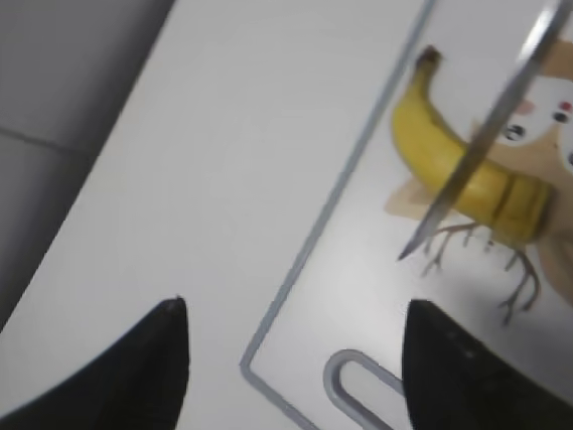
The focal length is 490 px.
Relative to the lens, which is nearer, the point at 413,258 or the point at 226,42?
the point at 413,258

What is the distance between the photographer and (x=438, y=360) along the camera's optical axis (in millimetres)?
95

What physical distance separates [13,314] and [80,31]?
0.26 metres

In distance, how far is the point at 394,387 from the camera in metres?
0.32

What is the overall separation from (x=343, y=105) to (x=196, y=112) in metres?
0.13

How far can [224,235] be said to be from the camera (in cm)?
38.2

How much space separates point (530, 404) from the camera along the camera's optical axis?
0.249 feet

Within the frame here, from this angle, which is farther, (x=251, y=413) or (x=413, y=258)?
(x=251, y=413)

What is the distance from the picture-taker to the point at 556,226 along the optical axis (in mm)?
290

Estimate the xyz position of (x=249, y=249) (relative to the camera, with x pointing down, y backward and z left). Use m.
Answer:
(0.026, -0.372, 0.028)

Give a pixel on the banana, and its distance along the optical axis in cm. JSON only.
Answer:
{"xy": [433, 150], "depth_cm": 29.1}

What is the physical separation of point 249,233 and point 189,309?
77 mm

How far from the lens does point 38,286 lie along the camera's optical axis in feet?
1.48

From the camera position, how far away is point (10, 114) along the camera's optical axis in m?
0.40

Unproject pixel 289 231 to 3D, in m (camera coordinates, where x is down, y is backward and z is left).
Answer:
(0.012, -0.359, -0.002)

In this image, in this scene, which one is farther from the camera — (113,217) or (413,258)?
(113,217)

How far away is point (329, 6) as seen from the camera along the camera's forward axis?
0.37 m

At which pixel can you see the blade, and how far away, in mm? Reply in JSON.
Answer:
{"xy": [493, 111], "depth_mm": 309}

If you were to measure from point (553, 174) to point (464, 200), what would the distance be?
59 millimetres
